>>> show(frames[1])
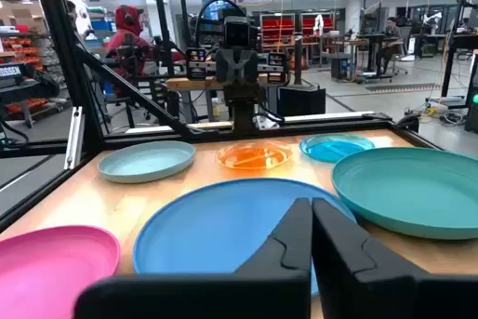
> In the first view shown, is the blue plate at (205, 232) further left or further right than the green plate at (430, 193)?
left
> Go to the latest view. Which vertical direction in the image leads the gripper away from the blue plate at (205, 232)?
up
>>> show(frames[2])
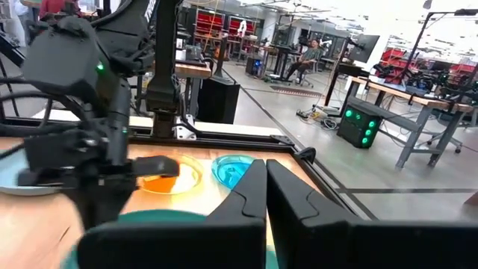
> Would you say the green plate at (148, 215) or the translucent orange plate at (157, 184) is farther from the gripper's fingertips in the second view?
the translucent orange plate
